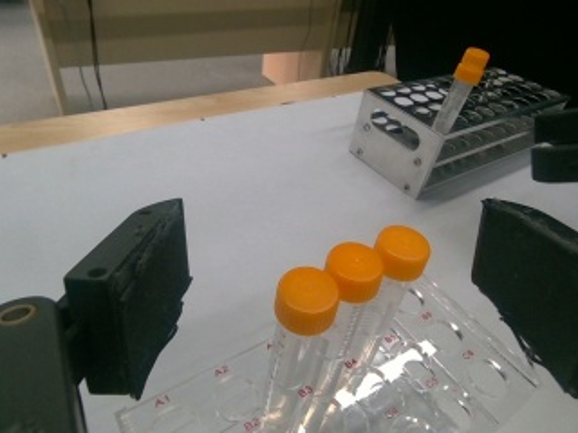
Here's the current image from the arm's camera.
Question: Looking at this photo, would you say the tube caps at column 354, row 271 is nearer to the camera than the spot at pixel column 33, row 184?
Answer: Yes.

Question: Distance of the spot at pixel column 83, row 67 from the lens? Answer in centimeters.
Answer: 139.6 centimeters.

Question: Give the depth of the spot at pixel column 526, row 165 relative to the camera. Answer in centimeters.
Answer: 46.9 centimeters.

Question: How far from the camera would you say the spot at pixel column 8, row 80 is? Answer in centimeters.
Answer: 201.1 centimeters.

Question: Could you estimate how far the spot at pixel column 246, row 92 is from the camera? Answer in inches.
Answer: 23.0 inches.

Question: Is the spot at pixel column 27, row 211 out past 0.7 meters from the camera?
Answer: No.

